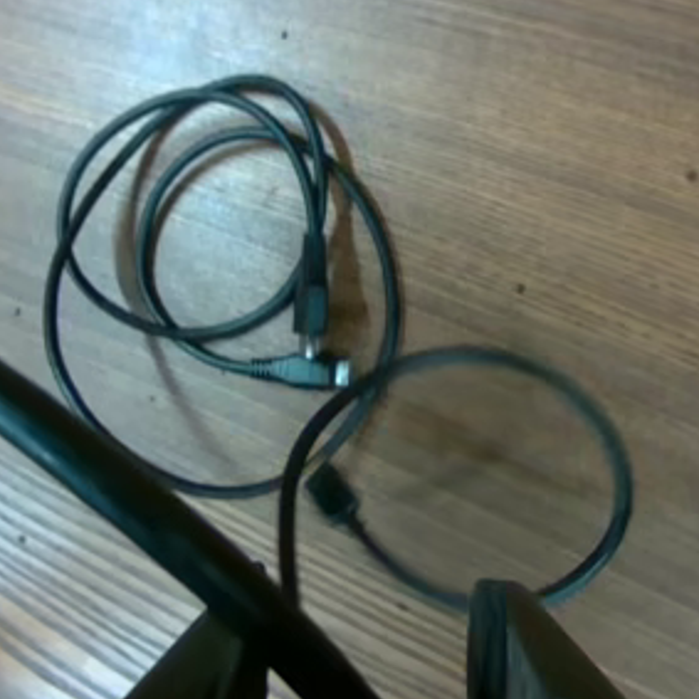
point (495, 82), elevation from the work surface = 0.0 cm
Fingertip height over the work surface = 23.4 cm
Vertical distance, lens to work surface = 32.7 cm
